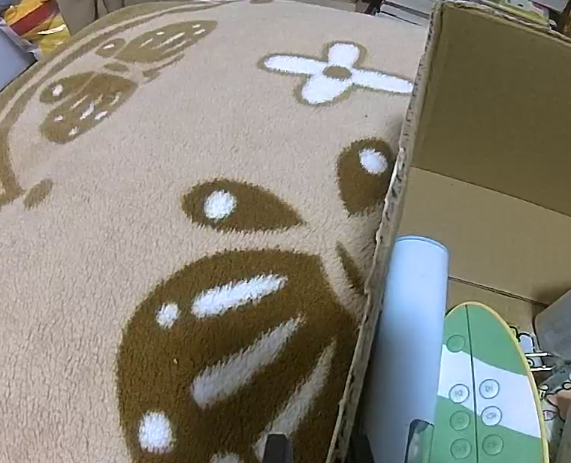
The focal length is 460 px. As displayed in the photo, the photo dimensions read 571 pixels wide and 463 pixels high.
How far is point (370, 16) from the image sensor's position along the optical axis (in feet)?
1.332

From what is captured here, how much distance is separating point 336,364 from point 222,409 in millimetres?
51

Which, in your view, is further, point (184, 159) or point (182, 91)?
point (182, 91)

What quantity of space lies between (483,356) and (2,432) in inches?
8.54

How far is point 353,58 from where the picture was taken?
34.0cm

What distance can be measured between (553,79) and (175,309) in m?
0.203

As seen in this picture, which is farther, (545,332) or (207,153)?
(207,153)

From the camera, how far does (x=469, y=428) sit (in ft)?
0.503

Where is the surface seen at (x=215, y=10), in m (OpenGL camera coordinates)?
(-0.072, 0.225, -0.427)

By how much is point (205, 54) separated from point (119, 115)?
9.2 centimetres

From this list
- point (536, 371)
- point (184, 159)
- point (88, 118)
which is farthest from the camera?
point (88, 118)

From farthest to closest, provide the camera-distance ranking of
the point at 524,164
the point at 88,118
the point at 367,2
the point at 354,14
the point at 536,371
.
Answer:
1. the point at 367,2
2. the point at 354,14
3. the point at 88,118
4. the point at 524,164
5. the point at 536,371

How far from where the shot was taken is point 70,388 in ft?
0.598

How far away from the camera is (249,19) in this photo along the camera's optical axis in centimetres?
40.1

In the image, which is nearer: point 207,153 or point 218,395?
point 218,395

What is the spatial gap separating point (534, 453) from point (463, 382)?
4.2 cm

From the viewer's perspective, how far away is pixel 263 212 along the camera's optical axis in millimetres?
236

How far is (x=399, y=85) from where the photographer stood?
0.314m

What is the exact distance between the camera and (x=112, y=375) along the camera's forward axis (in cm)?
18.5

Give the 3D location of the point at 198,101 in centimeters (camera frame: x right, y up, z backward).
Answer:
(-5.9, 9.1, -30.7)

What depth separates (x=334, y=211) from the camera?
0.236 meters

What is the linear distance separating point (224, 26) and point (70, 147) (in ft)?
0.604

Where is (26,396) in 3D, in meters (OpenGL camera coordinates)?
(-0.121, -0.069, -0.180)
